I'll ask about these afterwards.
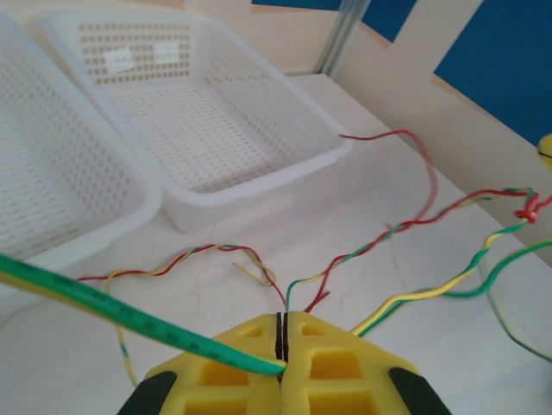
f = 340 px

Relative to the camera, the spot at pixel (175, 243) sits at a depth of 14.7 inches.
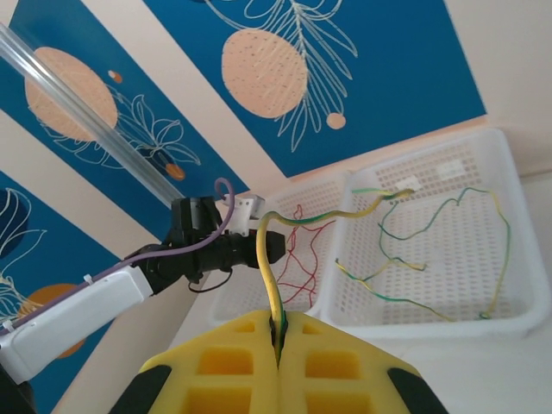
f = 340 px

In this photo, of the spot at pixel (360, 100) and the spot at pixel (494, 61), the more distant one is the spot at pixel (360, 100).
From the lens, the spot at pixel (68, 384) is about 29.2 inches away.
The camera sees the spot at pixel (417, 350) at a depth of 18.5 inches.
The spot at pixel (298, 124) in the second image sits 26.4 inches from the camera.
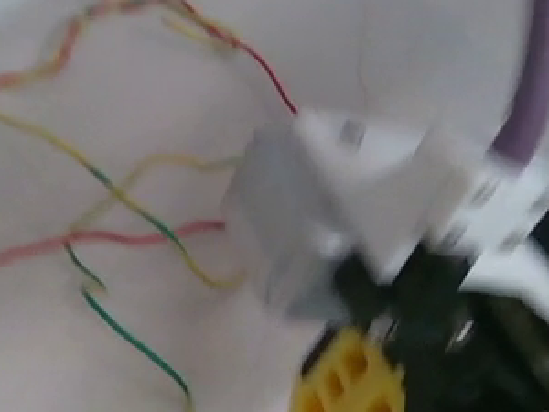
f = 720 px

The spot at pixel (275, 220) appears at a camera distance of 6.0 inches.
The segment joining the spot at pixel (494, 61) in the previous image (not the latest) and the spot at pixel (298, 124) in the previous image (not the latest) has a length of 13.1 inches.
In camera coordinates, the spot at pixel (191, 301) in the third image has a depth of 13.4 inches.
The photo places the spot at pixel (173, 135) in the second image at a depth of 32.6 inches.
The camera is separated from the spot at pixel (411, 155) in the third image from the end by 26.7 inches.
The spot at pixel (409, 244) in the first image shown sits 19.6 inches from the camera.
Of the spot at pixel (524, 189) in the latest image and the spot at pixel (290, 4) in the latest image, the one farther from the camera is the spot at pixel (290, 4) in the latest image.
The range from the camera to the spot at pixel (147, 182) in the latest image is 14.4 inches.
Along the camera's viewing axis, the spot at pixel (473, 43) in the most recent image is 21.4 inches out.
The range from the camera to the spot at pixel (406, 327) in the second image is 15.4 inches.
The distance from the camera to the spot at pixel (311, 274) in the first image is 16.0 inches.
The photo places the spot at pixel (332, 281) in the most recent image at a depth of 5.5 inches.
